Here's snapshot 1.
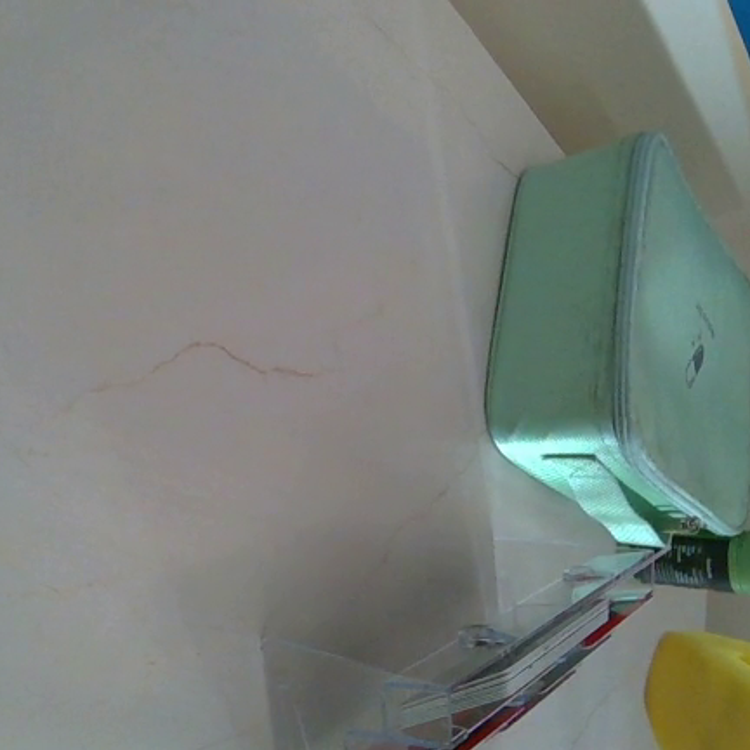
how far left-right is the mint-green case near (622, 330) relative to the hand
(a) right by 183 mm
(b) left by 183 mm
a
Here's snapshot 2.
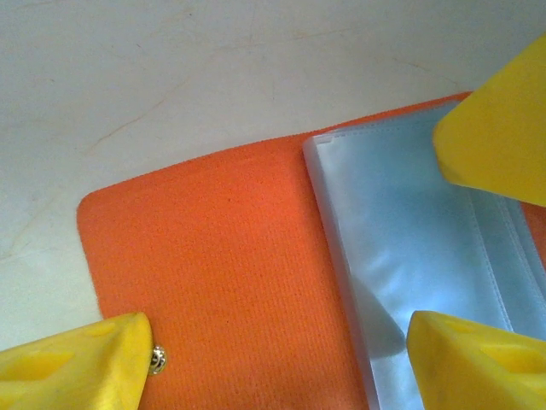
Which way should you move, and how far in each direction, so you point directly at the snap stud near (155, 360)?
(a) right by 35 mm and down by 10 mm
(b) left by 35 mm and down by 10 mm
b
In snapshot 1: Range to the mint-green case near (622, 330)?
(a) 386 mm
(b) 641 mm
a
